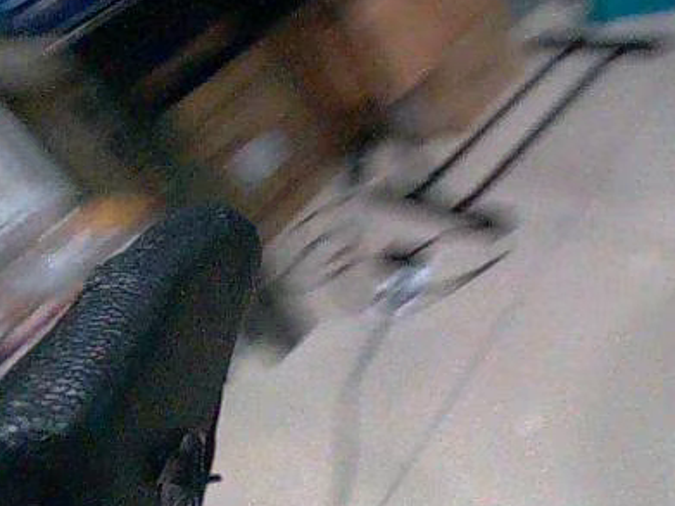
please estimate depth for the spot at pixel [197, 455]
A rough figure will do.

8 centimeters or so.

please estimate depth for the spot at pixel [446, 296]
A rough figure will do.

122 centimeters or so.

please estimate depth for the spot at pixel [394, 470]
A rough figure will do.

104 centimeters or so.

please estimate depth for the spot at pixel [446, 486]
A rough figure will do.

99 centimeters or so.

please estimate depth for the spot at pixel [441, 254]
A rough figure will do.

129 centimeters or so.

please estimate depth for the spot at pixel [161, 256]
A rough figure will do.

8 centimeters or so.

